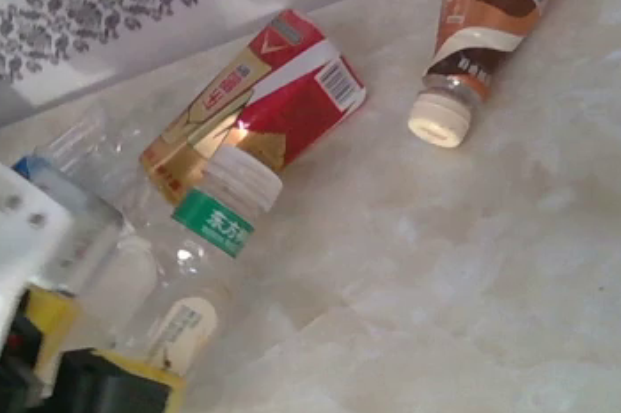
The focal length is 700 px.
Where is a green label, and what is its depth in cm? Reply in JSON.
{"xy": [203, 215], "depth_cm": 36.0}
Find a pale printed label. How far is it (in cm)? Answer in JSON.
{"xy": [187, 327], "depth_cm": 35.7}
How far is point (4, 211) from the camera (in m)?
0.267
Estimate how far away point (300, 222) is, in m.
0.419
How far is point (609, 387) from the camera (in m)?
0.281
